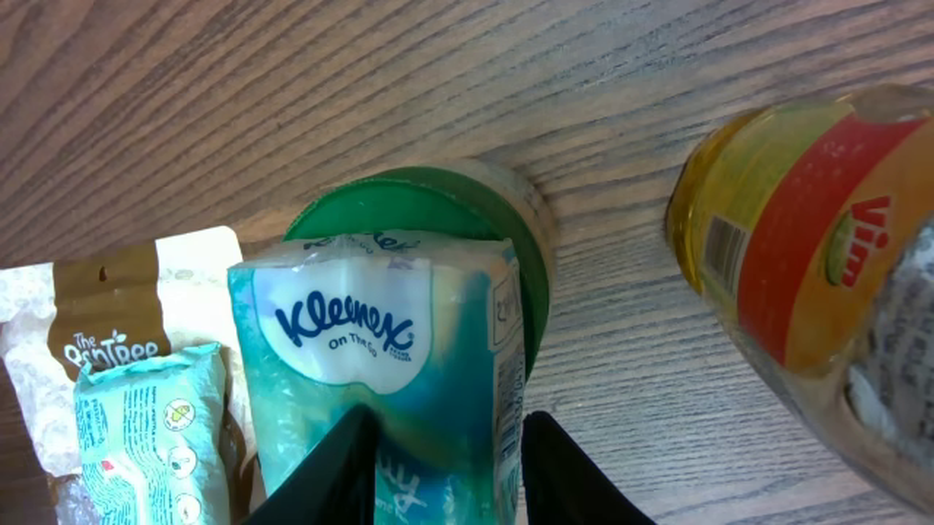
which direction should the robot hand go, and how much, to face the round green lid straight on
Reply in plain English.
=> Translate 0.007 meters to the left and 0.041 meters up.
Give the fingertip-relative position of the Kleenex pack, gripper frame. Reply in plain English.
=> 0.015 meters to the left, 0.028 meters up and 0.001 meters back.
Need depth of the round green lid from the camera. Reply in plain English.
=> The camera is 0.100 meters from the round green lid.
